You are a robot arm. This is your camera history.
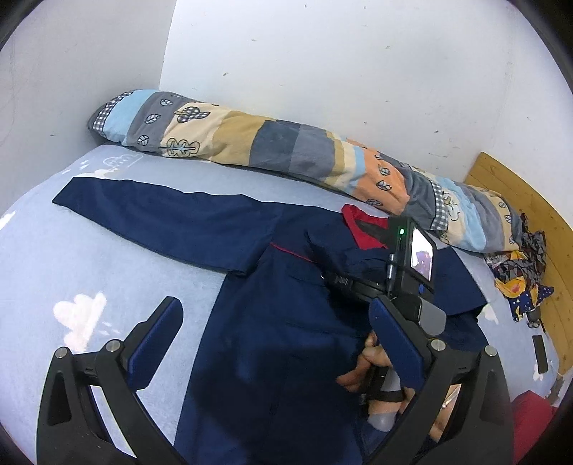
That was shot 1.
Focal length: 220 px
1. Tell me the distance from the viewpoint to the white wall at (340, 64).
About 30.4 in from the camera.
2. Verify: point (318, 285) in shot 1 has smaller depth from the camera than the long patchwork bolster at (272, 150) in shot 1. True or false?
true
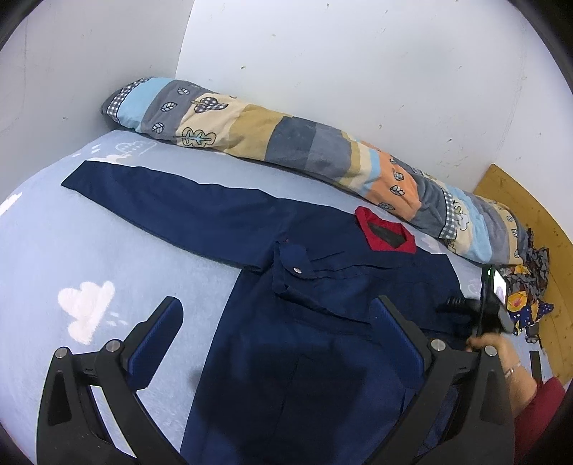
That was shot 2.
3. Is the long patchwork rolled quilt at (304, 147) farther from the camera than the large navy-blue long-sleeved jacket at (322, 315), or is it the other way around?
the long patchwork rolled quilt
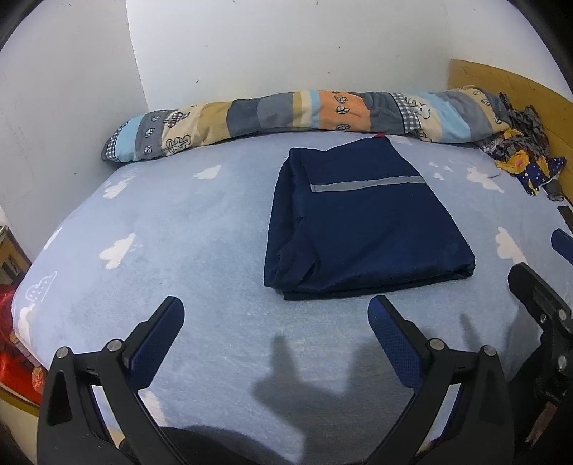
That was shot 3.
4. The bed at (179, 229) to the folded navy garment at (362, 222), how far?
11.6 in
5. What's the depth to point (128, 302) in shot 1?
9.0 in, roughly.
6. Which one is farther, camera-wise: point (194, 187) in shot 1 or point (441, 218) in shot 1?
Probably point (441, 218) in shot 1.
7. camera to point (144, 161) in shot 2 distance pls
Maybe 18.3 in.
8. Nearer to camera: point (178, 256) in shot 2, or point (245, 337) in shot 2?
That's point (245, 337) in shot 2.
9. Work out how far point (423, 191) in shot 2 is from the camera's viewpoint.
About 22.6 in.
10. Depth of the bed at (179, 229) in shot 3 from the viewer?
About 14.2 in.
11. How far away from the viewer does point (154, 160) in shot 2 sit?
Close to 18.9 in.
